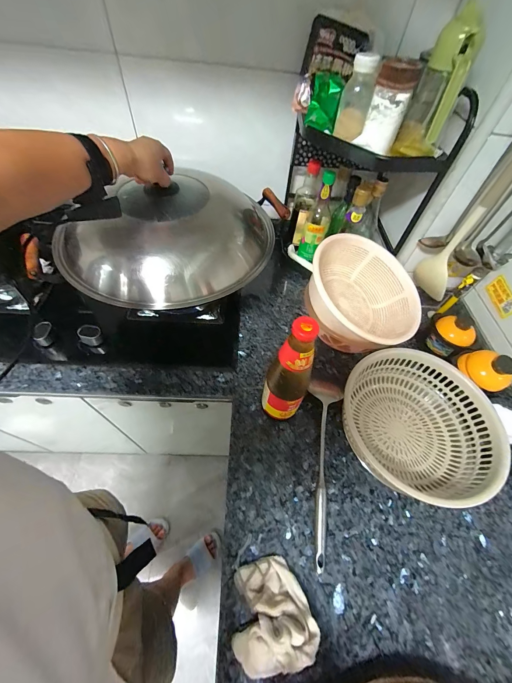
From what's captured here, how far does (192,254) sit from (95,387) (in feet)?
1.179

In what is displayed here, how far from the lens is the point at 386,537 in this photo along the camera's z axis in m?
0.463

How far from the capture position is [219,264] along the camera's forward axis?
21.75 inches

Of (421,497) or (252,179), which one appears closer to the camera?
(421,497)

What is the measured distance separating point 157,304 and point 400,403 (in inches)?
22.04

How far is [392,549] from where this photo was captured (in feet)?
1.488

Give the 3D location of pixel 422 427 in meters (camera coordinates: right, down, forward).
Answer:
(0.357, 0.185, 0.573)

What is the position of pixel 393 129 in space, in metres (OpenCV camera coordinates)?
(0.246, -0.379, 0.478)

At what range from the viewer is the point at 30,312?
2.234 feet

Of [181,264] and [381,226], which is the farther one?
[381,226]

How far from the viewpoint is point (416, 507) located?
492mm

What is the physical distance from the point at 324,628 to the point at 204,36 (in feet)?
6.296

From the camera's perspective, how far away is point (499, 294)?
630 millimetres

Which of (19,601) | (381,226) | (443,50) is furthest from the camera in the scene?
(381,226)

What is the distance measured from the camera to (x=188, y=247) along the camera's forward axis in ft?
1.657

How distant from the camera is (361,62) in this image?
452mm

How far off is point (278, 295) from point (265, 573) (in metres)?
0.614

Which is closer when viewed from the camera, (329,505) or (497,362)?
(329,505)

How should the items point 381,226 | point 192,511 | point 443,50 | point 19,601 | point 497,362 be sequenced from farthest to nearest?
point 192,511 → point 381,226 → point 497,362 → point 443,50 → point 19,601

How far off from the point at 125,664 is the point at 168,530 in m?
0.895

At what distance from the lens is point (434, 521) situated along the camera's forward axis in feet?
1.585

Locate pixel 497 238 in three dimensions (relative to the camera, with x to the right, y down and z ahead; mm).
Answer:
(539, -230, 596)

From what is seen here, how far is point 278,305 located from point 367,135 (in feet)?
1.332
